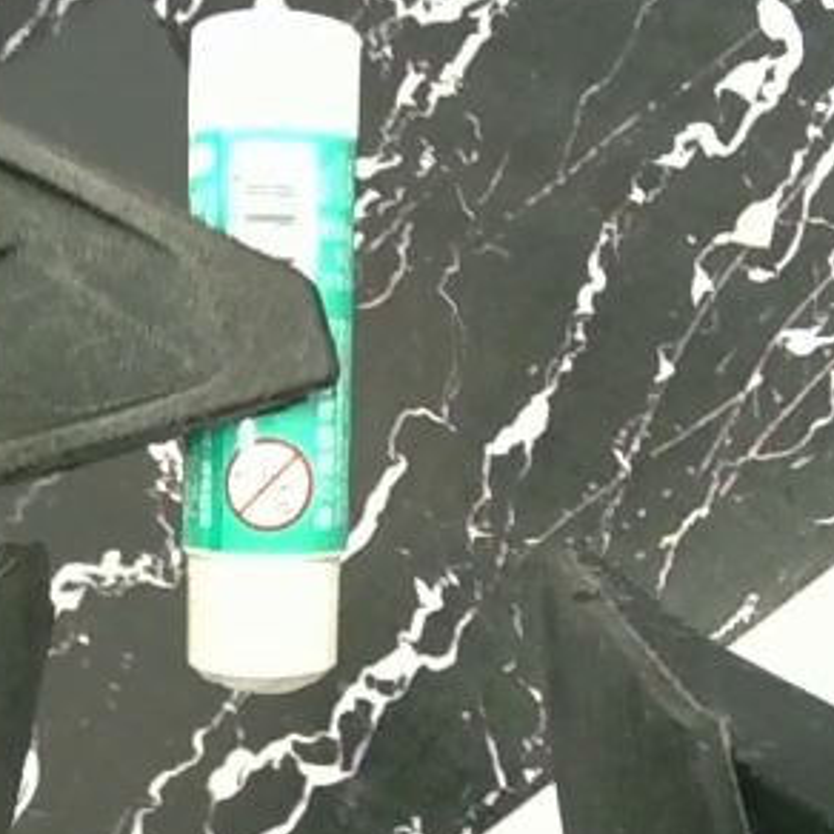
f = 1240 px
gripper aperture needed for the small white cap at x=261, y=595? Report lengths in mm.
about 17 millimetres
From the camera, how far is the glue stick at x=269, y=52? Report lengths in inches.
about 5.4 inches
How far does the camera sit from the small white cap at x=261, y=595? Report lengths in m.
about 0.137 metres
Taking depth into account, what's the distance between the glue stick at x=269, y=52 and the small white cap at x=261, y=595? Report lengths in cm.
about 6.0 centimetres
